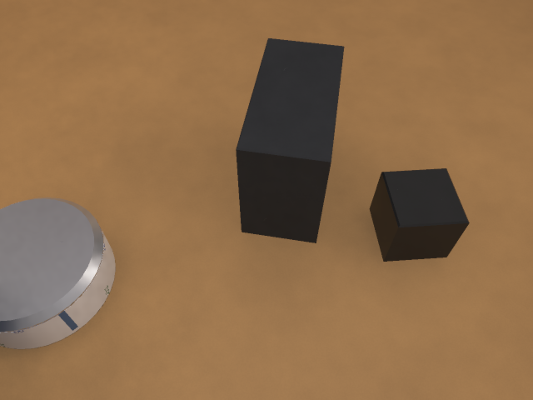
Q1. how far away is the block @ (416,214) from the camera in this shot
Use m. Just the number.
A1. 0.260

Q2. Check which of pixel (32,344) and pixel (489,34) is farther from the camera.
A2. pixel (489,34)

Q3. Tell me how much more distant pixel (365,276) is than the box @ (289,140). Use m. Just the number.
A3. 0.043

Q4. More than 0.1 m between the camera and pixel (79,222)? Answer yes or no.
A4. yes

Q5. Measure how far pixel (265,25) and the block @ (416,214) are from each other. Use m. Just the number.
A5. 0.274

